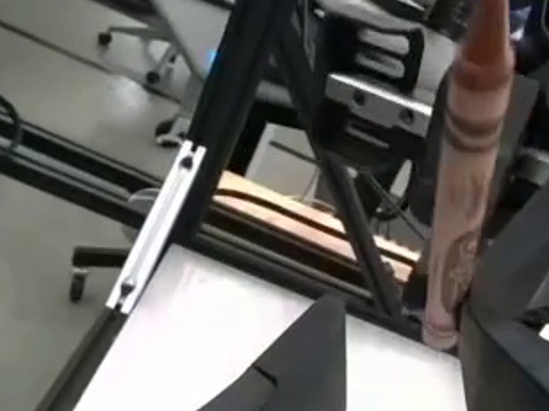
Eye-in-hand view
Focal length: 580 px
Input: Looking at this photo, is the point at 131,45 farther from the camera than the point at 179,388? Reply YES or NO.
Output: YES
Input: Depth to the point at 450,356, please. [cm] A rough figure will do. Use a full sentence.
Output: In camera coordinates, the point at 450,356 has a depth of 59 centimeters.
Input: If I'm looking through this camera, how far away is the point at 243,271? [cm] A rough figure will do. Use a full sentence.
Output: Seen from the camera, the point at 243,271 lies at a depth of 57 centimeters.
Input: Give me the range from the camera to the point at 59,381. [cm] A rough figure will do. Use a full sentence.
Output: The camera sees the point at 59,381 at a depth of 40 centimeters.
Input: Estimate the distance from the camera to the point at 75,388. [cm] A rough figure will do. Use a full sentence.
Output: The point at 75,388 lies at roughly 40 centimeters from the camera.
Input: The point at 45,150 is how far from the camera? [cm] A rough figure will do. Use a full sentence.
Output: The distance from the camera to the point at 45,150 is 58 centimeters.
